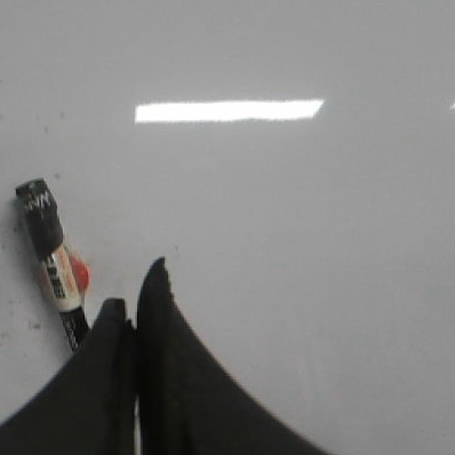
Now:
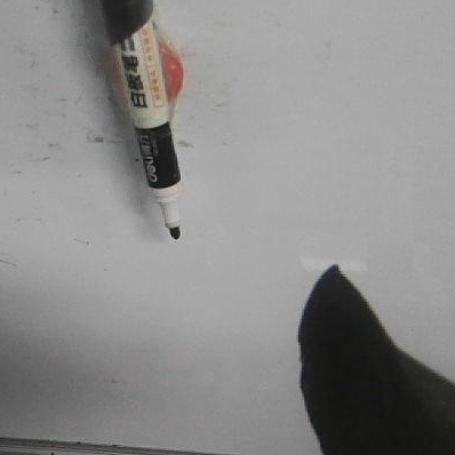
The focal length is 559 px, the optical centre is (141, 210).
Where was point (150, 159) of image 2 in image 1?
[71, 331]
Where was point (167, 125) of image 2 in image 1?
[80, 308]
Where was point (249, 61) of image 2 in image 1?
[129, 263]
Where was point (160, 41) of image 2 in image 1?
[70, 256]
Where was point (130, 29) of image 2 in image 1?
[50, 251]
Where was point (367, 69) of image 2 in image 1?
[203, 260]
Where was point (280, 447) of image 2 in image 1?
out of view
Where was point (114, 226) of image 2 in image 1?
hidden
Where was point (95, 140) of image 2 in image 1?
[34, 326]
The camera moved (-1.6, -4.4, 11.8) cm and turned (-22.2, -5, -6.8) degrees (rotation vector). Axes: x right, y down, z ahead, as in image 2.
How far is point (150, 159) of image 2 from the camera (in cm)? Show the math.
Same point in image 1: (71, 331)
Lens distortion: small
Corrected for the turn = (71, 331) rotated by (22.2, 5, 6.8) degrees = (120, 106)
Parallax in y = 106 - 159 = -53 px
Pixels from centre = 106 - 210 = -104 px
Depth = (focal length × move down - pixels from centre × move ahead) / parallax = (559 × (-4.4) - (-104) × 11.8) / (-53) = (-2459.6 - (-1227.2)) / (-53) = -1232.4 / (-53) = 23.3 cm
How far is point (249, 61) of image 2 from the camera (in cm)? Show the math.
Same point in image 1: (129, 263)
Lens distortion: small
Corrected for the turn = (129, 263) rotated by (22.2, 5, 6.8) degrees = (186, 43)
Parallax in x = 186 - 249 = -63 px
Pixels from centre = 186 - 141 = 45 px
Depth = (focal length × move right - pixels from centre × move ahead) / parallax = (559 × (-1.6) - 45 × 11.8) / (-63) = (-894.4 - 531) / (-63) = -1425.4 / (-63) = 22.6 cm
